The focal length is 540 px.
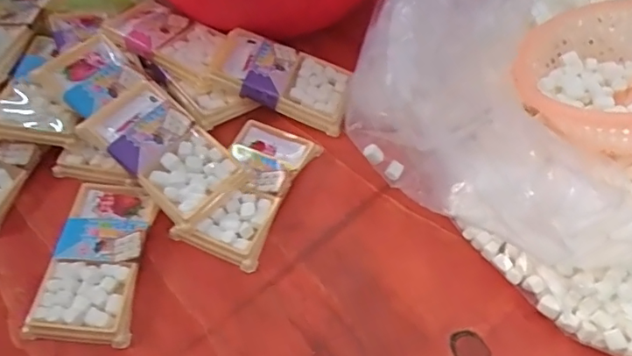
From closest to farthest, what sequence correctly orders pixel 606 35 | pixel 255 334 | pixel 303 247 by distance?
pixel 255 334 → pixel 303 247 → pixel 606 35

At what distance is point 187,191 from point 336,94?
0.17 metres

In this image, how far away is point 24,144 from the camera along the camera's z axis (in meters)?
0.47

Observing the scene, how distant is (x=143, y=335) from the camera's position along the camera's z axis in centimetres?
40.8

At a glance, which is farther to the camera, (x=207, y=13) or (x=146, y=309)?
(x=207, y=13)

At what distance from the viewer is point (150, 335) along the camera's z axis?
0.41 m

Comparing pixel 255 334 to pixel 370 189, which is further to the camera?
pixel 370 189

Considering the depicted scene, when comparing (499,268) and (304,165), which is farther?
(304,165)

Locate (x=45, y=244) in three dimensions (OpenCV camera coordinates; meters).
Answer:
(-0.217, 0.053, 0.436)

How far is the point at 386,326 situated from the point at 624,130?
0.23 metres

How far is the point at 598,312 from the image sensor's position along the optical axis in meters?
0.39

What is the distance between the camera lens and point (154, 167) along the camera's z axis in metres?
0.45

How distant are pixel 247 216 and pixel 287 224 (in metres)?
0.04

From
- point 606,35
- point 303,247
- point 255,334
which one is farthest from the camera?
point 606,35

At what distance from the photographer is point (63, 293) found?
0.41m

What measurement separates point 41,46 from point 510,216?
17.93 inches

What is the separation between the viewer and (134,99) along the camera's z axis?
0.47 meters

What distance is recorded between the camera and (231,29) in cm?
54.0

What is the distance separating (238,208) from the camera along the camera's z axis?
45.3 cm

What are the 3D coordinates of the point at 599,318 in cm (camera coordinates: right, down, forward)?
(20.5, 10.2, 39.5)

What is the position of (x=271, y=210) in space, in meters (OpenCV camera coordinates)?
(-0.037, 0.028, 0.460)

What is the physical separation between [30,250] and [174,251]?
0.11m

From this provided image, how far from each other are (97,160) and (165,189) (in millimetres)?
81
